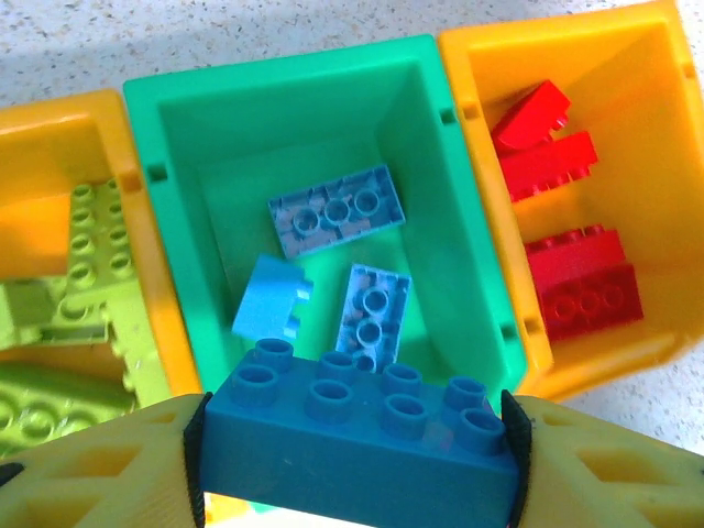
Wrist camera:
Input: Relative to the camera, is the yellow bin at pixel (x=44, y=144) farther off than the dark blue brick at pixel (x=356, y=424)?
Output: Yes.
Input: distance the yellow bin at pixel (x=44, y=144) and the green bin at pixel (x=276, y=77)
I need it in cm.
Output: 9.0
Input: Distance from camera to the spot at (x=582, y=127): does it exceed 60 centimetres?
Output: No.
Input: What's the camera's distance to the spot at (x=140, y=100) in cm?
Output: 15.0
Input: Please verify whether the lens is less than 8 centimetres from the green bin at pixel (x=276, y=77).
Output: No.
